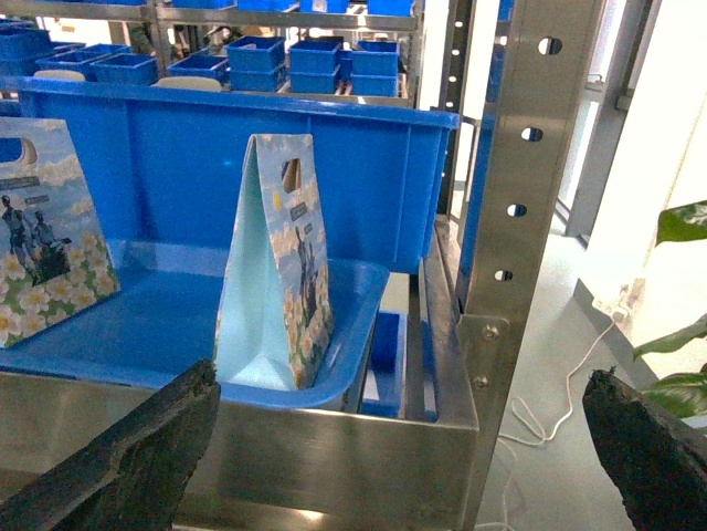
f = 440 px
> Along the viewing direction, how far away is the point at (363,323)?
32.3 cm
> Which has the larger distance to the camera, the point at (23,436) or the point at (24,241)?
the point at (24,241)
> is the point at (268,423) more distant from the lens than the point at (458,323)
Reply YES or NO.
NO
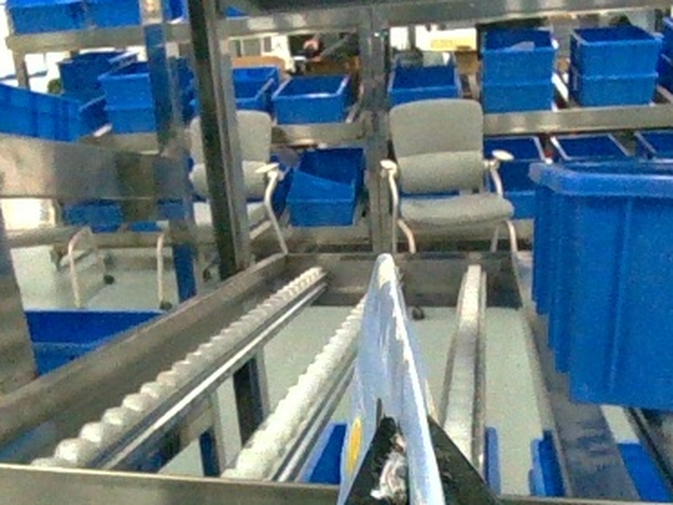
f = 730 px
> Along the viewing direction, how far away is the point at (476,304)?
100.1 cm
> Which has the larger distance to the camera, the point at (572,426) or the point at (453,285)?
the point at (453,285)
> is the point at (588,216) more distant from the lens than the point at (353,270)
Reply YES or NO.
NO
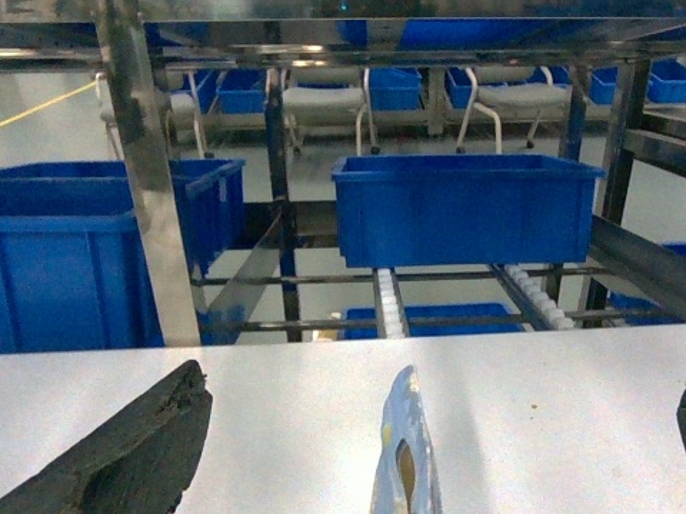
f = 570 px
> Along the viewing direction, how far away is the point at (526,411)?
48.0 cm
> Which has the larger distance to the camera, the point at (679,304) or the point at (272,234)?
the point at (272,234)
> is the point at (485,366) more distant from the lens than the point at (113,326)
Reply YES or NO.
NO
